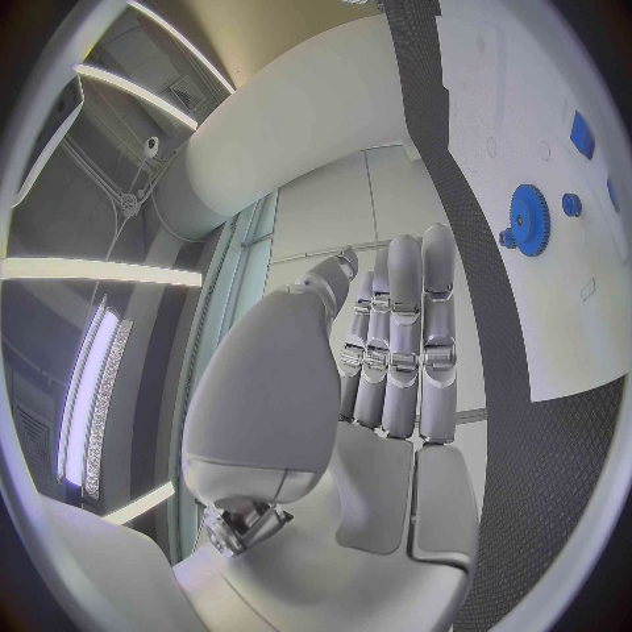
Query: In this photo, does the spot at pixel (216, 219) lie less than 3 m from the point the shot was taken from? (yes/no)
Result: yes
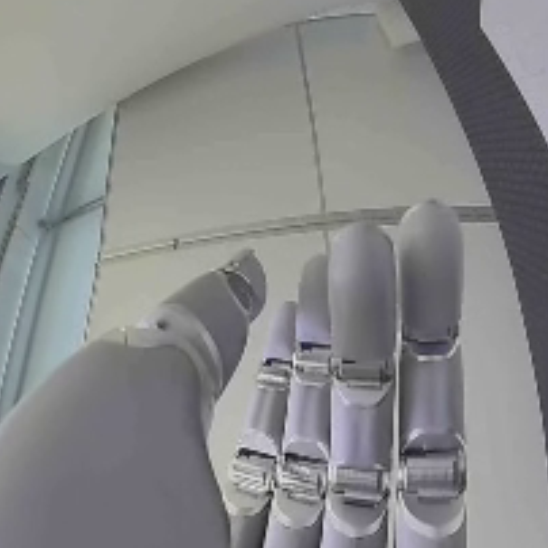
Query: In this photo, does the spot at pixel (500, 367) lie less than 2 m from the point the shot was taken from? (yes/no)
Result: yes
